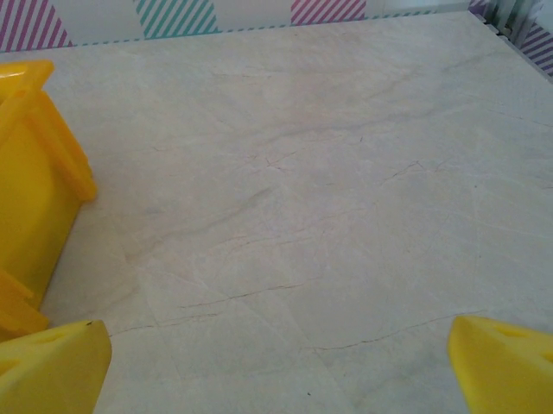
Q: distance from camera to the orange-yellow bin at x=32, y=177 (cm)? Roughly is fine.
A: About 17 centimetres.
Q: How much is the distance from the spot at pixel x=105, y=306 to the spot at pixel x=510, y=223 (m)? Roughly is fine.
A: Roughly 0.22 metres.
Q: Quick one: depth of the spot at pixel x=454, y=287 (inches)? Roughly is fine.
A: The depth is 7 inches.
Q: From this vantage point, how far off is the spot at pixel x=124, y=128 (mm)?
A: 270 millimetres or so.
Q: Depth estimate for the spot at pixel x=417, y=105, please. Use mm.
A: It's about 268 millimetres away.
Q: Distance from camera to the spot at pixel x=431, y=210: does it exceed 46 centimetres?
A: Nope
